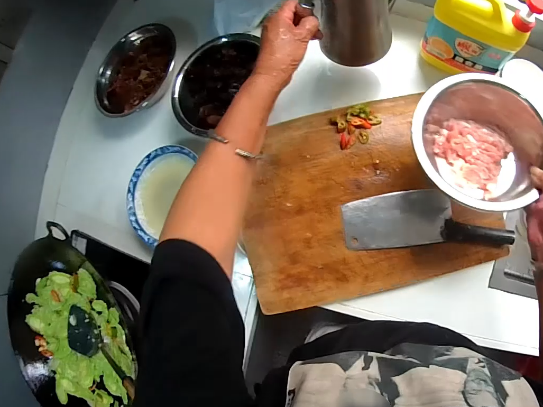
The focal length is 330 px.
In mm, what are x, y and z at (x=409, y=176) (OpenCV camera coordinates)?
(221, -47, 494)

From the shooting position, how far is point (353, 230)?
0.505 metres

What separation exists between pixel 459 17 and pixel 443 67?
0.147 m

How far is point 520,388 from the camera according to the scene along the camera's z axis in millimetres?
192

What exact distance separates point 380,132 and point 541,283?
1.122 feet

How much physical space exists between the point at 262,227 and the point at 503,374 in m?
0.410

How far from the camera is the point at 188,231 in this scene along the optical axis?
1.006 feet

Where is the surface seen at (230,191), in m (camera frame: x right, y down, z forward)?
(-0.042, -0.013, 0.332)

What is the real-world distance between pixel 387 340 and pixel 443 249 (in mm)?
182

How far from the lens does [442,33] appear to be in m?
0.404

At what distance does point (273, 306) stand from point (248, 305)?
53 mm

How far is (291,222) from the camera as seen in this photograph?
532mm

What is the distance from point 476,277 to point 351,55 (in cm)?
42.3

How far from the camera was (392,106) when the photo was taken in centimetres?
50.9

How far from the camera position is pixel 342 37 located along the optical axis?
0.413 metres

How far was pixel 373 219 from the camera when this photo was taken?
496mm

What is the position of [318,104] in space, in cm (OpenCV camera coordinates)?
(7.9, -18.0, 56.6)

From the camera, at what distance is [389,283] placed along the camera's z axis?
48.5 cm
